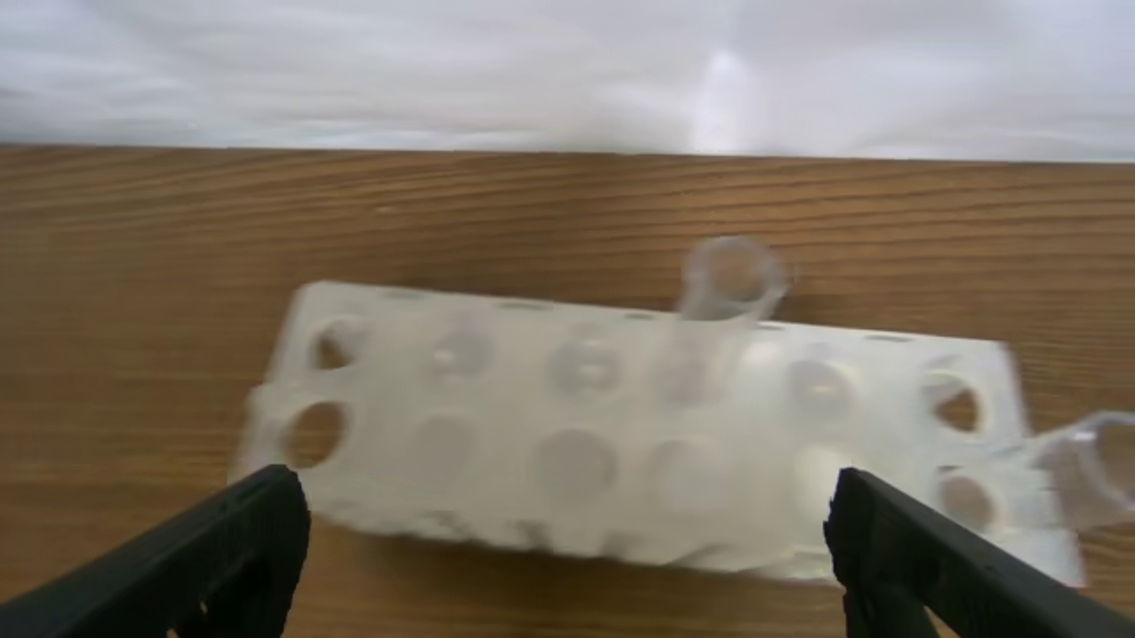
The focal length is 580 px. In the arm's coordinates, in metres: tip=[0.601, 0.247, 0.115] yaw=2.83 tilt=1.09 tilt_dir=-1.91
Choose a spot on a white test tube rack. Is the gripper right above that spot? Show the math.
White test tube rack: at (621, 435)
Spot straight below the gripper: (575, 531)
Gap right in the picture ≈ 0.011 m
Gap up in the picture ≈ 0.022 m
Picture right, in the arm's axes = (cos(yaw), sin(yaw)) = (cos(2.83), sin(2.83)) = (-0.952, 0.307)
Picture up, in the arm's axes = (-sin(yaw), cos(yaw)) = (-0.307, -0.952)
Move = gap right × picture right + gap up × picture up = 0.011 × (-0.952, 0.307) + 0.022 × (-0.307, -0.952) = (-0.017, -0.018) m
Target = tip + move = (0.601, 0.247) + (-0.017, -0.018) = (0.584, 0.229) m
Length of the move = √((-0.017)² + (-0.018)²) = 0.025 m
Lined up (within 0.02 m)? 0.025 ≥ 0.02, so no
